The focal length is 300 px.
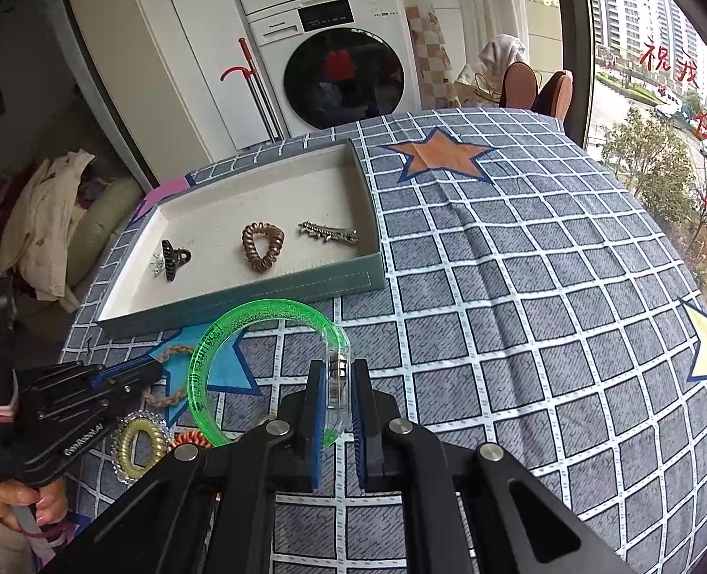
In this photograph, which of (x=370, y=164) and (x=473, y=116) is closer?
(x=370, y=164)

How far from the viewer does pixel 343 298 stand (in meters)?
0.222

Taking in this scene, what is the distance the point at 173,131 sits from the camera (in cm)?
81.9

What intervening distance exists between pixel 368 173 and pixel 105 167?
1.267 metres

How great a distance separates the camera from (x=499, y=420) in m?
0.143

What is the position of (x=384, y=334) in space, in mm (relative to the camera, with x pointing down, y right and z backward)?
(31, 21, -196)

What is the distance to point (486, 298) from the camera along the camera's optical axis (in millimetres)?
197

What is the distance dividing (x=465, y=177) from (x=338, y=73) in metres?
1.019

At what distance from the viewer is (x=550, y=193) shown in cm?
25.2

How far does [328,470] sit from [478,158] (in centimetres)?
35.0

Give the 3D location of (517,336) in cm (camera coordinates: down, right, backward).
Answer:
(3.1, 10.8, -17.2)

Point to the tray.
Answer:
(247,298)

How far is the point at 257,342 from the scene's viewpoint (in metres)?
0.210

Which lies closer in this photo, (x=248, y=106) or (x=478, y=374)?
(x=478, y=374)

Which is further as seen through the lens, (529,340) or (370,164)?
(370,164)

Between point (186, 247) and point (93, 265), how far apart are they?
0.873 meters

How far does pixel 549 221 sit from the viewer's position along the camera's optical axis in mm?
231

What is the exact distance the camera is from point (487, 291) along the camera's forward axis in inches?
7.90
